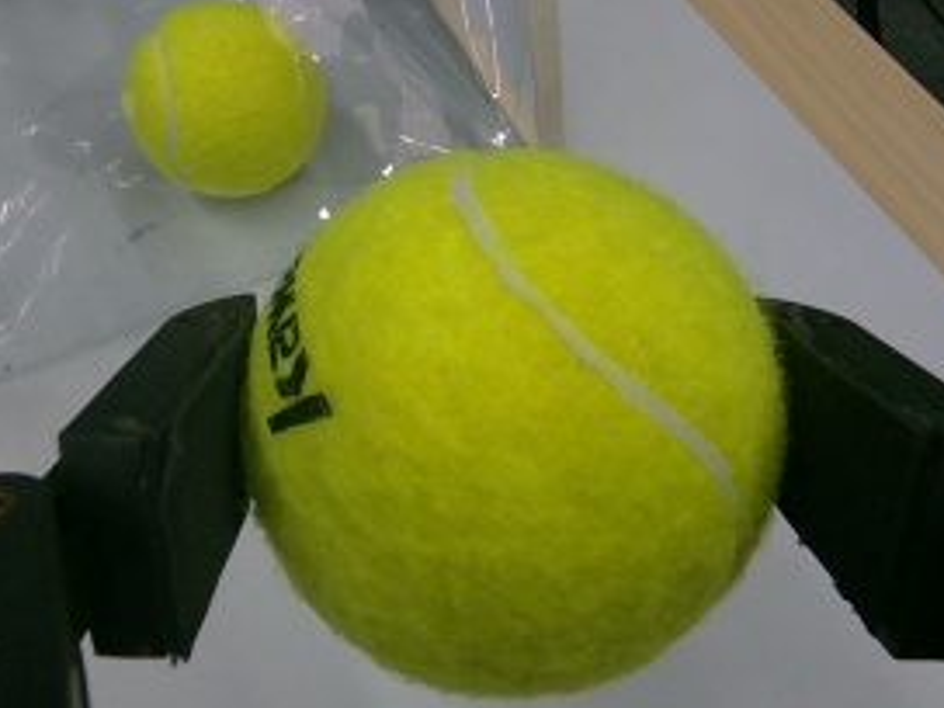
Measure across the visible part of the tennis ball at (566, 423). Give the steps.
Actual size ~ 5.8 cm
Edges: (248, 423), (782, 423)
Apparent size = 782 - 248 = 534 px
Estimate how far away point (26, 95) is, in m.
0.30
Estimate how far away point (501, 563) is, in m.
0.07
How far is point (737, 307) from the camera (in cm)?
8.0
